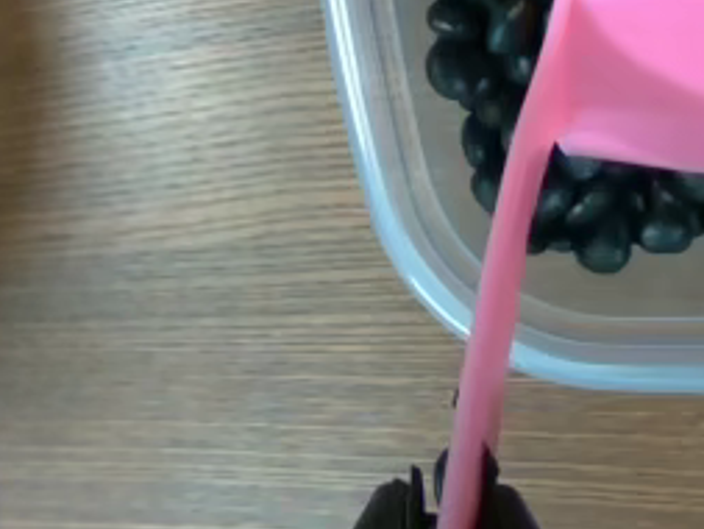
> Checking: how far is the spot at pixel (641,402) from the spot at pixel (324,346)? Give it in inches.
3.2 in
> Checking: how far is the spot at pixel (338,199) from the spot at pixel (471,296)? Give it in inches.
3.4 in
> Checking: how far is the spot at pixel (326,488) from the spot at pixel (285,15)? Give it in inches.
5.0 in
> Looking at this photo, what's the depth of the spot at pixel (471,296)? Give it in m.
0.147 m
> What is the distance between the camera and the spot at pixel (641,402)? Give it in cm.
21.7 cm
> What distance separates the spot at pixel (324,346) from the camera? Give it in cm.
24.2 cm
